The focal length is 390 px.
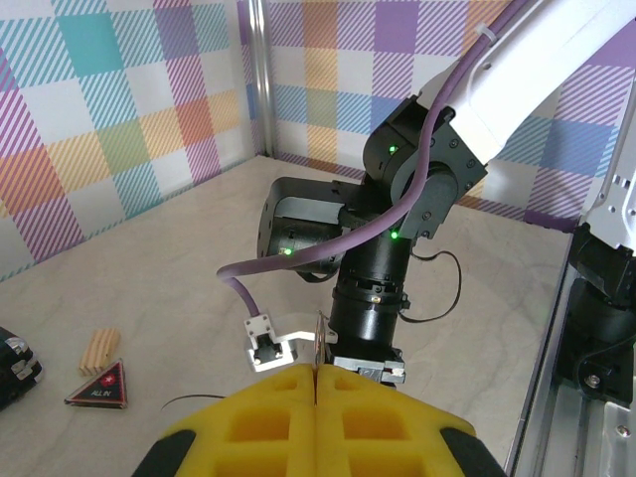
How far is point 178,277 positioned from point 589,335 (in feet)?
1.793

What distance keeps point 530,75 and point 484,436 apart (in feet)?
1.052

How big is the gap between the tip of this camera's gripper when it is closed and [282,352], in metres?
0.230

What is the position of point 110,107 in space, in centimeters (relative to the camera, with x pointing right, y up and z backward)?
(-36.2, 23.7, -69.5)

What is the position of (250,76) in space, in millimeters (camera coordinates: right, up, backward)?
(-150, 400, -950)

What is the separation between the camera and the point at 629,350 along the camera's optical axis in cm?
42.9

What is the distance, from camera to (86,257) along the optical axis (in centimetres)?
64.8

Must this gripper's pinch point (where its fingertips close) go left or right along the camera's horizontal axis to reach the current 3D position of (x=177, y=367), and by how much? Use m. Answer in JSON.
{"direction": "left", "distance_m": 0.158}

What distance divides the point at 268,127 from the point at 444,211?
32.33 inches

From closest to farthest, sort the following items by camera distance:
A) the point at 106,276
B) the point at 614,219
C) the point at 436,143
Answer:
1. the point at 436,143
2. the point at 614,219
3. the point at 106,276

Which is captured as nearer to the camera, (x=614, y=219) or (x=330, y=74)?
(x=614, y=219)

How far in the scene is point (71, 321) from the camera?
0.522 m

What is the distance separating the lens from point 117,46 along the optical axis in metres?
0.676

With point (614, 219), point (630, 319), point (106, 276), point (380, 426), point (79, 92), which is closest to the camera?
point (380, 426)

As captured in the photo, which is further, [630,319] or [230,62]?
[230,62]

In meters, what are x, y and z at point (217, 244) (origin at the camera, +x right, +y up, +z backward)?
(-0.162, -0.009, -0.666)

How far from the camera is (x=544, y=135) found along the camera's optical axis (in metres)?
0.680

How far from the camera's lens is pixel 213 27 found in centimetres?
82.6

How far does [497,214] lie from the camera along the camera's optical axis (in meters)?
0.794

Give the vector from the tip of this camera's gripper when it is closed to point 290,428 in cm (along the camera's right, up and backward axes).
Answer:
(-0.4, 0.3, 2.7)

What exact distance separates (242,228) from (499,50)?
0.538 meters

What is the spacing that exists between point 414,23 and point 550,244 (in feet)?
1.531

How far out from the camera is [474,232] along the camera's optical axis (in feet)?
2.204

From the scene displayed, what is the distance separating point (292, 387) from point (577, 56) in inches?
11.09

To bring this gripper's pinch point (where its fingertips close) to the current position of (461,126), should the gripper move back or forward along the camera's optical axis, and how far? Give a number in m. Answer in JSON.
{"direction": "forward", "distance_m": 0.160}

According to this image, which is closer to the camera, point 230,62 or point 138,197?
point 138,197

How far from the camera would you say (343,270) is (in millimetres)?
314
